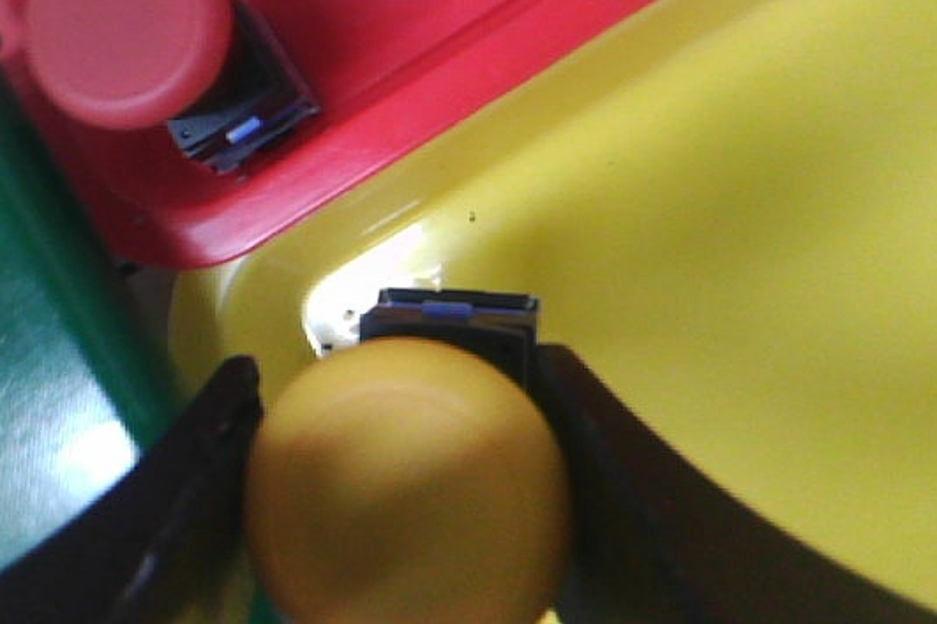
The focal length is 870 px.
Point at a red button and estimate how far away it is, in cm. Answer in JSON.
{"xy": [129, 18], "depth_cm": 15.7}
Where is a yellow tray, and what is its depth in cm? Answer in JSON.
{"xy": [717, 191], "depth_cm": 21.8}
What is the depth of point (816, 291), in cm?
21.3
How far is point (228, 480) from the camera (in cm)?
8.8
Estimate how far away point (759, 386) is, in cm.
21.3
